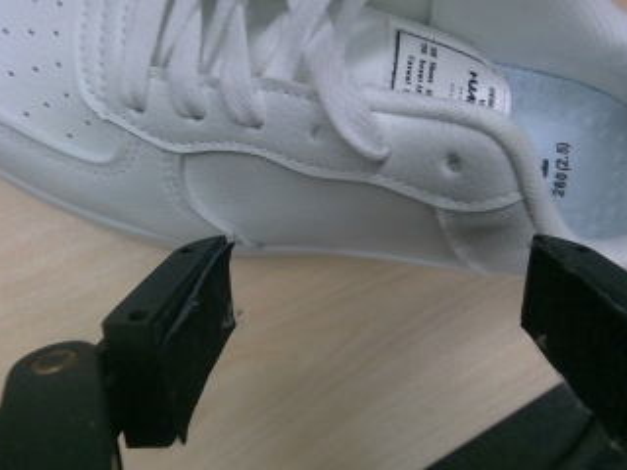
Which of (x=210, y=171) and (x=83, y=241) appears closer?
(x=210, y=171)

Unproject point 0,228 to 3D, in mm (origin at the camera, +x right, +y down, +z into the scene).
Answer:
(-122, -3, 173)

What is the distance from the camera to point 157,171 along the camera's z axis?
116 mm

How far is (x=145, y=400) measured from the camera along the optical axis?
69 mm

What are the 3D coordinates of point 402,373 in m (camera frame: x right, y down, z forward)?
(0.040, 0.061, 0.186)

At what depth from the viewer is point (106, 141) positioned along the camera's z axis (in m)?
0.113

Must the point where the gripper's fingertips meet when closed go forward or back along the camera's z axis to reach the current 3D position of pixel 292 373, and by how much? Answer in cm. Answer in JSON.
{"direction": "forward", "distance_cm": 6.8}

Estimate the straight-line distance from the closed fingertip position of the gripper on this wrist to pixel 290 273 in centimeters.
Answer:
7.4

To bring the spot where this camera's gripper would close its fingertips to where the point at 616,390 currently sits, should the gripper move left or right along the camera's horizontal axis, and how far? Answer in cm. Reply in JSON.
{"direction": "right", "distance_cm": 3.4}

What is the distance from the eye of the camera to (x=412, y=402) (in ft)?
0.609

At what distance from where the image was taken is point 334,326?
7.21 inches

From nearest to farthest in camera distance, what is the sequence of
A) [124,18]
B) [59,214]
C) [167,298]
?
1. [167,298]
2. [124,18]
3. [59,214]

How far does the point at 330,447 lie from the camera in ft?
0.593

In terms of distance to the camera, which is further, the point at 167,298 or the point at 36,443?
the point at 167,298

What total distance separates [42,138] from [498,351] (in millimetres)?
192

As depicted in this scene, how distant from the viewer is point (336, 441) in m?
0.181

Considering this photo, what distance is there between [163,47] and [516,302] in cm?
17.7

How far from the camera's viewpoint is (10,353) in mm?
172

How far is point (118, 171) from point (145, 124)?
0.061 ft

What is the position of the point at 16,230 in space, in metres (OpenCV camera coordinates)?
(-0.117, -0.002, 0.173)

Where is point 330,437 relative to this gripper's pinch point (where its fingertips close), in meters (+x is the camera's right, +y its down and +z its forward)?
(-0.009, 0.079, 0.068)

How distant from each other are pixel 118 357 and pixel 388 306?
0.445 ft

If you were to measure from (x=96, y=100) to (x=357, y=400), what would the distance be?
5.83 inches

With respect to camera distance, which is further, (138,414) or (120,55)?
(120,55)

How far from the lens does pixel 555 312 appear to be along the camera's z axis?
0.270 ft

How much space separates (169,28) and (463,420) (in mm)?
188

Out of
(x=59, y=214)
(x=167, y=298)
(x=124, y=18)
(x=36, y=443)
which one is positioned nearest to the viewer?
(x=36, y=443)
